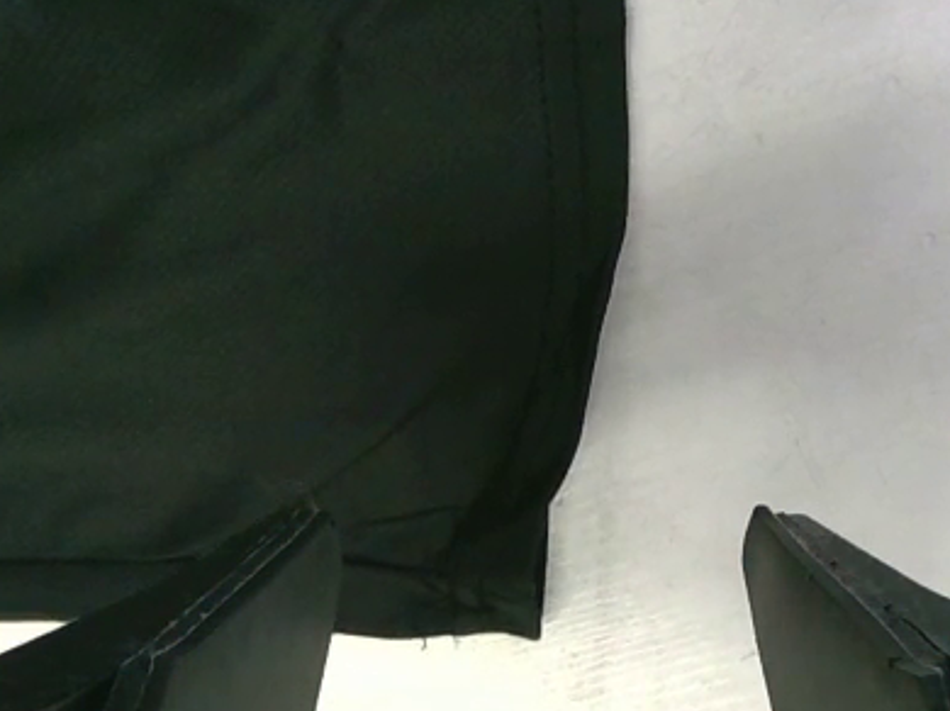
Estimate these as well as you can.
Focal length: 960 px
Operator: Do we move right or left to line up with the black cloth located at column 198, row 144?
Robot: left
Operator: What is the depth gap between the gripper fingertips and the black cloth, along the approach direction only? [m]
Robot: 0.062 m
